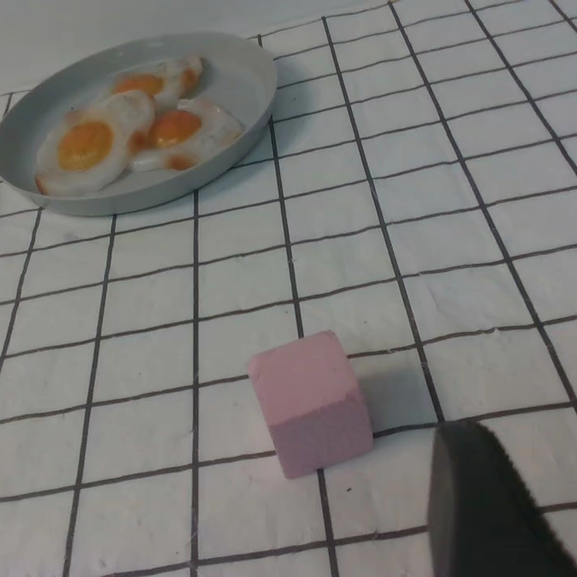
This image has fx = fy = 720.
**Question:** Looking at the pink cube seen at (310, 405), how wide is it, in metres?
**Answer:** 0.035

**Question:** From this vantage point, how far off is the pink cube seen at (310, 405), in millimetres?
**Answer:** 250

